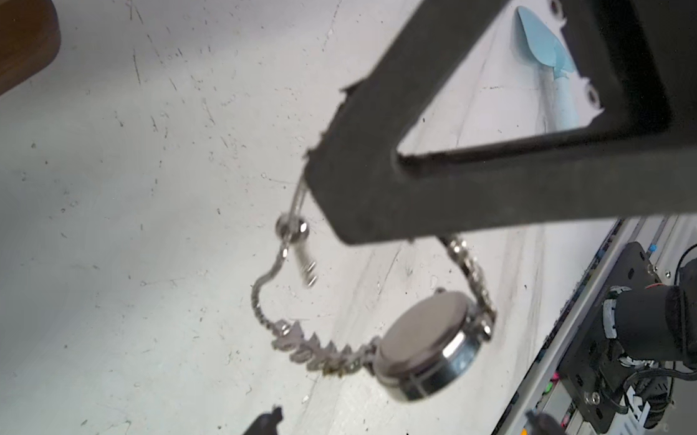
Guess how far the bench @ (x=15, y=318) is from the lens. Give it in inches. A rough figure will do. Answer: 8in
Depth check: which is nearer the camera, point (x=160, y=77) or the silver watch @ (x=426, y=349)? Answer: The silver watch @ (x=426, y=349)
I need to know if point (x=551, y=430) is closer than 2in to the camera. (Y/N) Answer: N
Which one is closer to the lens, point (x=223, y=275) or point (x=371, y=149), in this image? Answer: Point (x=371, y=149)
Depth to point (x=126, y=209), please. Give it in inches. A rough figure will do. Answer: 9in
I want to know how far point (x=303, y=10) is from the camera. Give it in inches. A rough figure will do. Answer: 12in
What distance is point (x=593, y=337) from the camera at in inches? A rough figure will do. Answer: 14in
